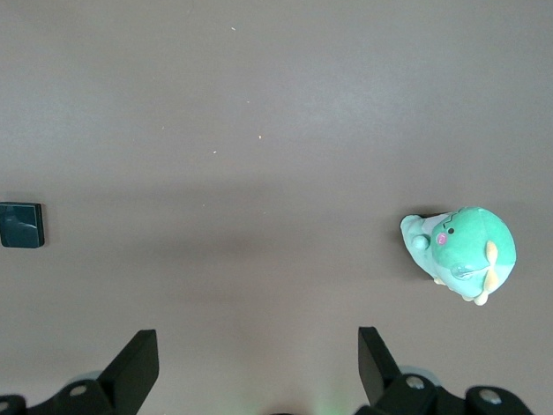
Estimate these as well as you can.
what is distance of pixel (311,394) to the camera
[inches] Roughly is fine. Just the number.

27

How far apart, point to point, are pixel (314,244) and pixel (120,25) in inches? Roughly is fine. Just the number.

19

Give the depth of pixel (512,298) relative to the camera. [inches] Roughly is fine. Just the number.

24

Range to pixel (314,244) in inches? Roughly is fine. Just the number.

24

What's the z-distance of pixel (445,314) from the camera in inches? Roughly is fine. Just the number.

25

